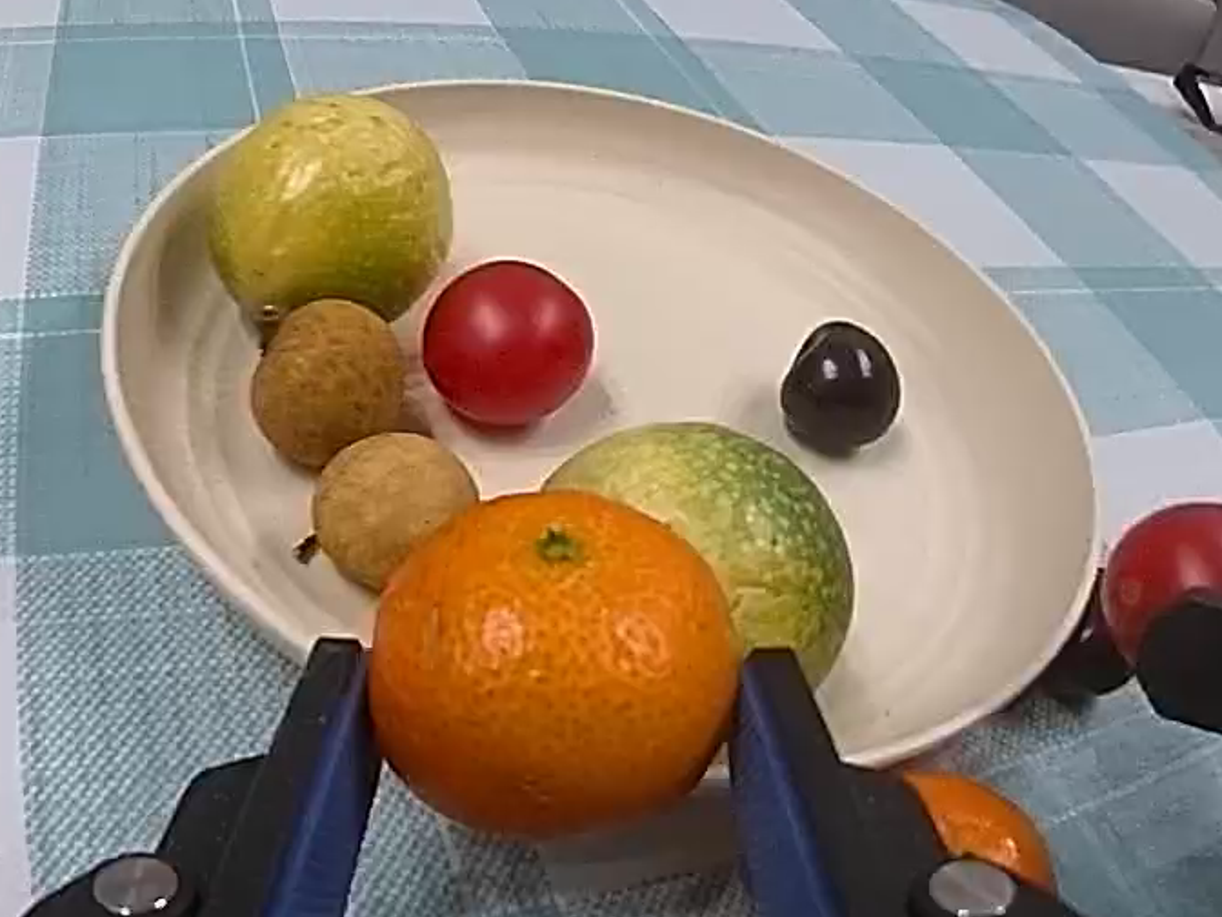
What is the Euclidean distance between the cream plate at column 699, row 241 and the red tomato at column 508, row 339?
Roughly 9.4 cm.

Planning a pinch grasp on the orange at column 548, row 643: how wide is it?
Around 3.7 cm, I'd say.

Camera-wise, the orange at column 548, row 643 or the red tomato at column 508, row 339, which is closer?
The orange is in front.

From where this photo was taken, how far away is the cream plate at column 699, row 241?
28.0 cm from the camera.

